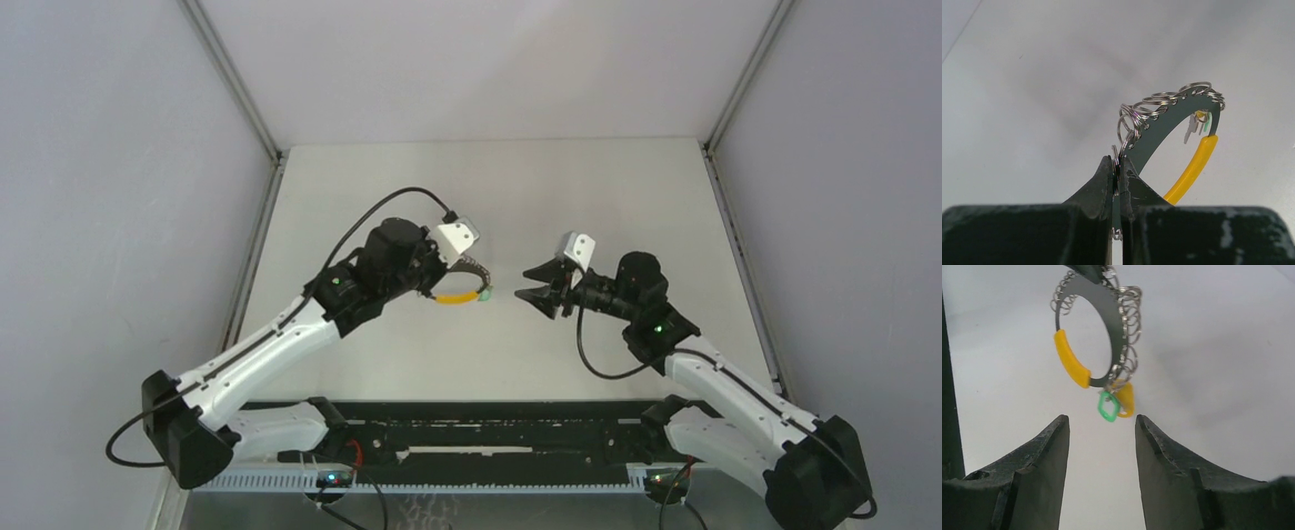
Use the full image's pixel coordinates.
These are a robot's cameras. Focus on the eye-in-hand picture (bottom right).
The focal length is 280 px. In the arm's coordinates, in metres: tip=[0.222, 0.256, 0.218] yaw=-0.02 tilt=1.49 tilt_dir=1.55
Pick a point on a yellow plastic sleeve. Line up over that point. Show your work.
Yellow plastic sleeve: at (1071, 360)
Spot straight below the gripper: (1100, 508)
Offset right in the picture ~ -0.028 m
Offset up in the picture ~ 0.099 m
Picture right, in the arm's axes = (cos(yaw), sin(yaw)) = (cos(-0.02), sin(-0.02)) = (1.000, -0.020)
Picture up, in the arm's axes = (-sin(yaw), cos(yaw)) = (0.020, 1.000)
Move = offset right * picture right + offset up * picture up = -0.028 * (1.000, -0.020) + 0.099 * (0.020, 1.000) = (-0.026, 0.100) m
New position = tip + move = (0.222, 0.256) + (-0.026, 0.100) = (0.196, 0.356) m
Distance to move = sqrt((-0.026)**2 + 0.100**2) = 0.103 m
Lined up before moving (within 0.02 m)? 0.103 >= 0.02, so no
